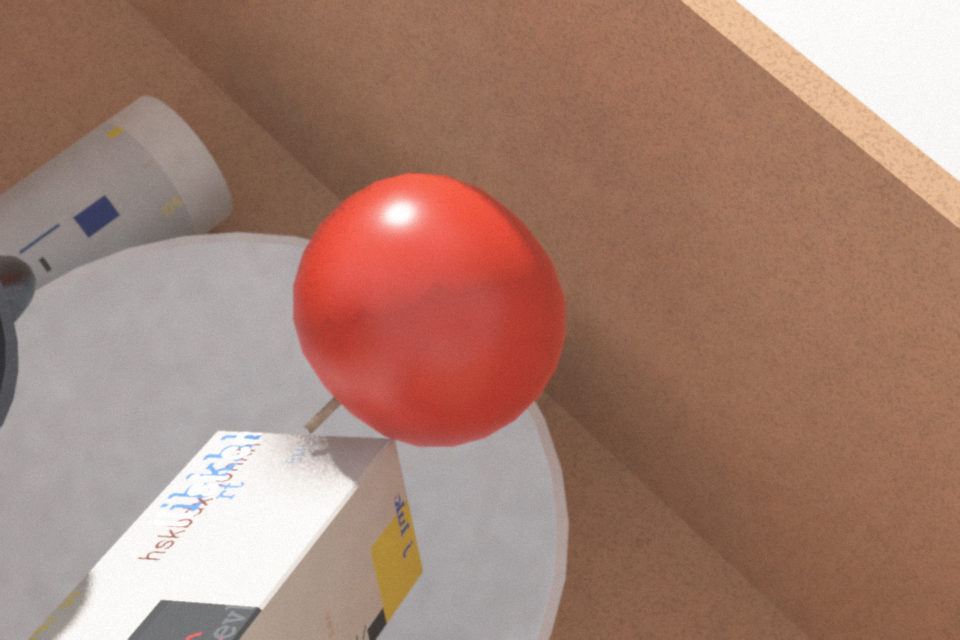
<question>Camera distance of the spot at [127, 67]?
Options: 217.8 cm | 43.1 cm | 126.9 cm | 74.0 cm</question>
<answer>74.0 cm</answer>
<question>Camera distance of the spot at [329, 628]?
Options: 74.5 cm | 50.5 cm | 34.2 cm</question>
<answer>50.5 cm</answer>
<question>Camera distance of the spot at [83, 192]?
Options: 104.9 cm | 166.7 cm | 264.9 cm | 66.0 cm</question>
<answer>66.0 cm</answer>
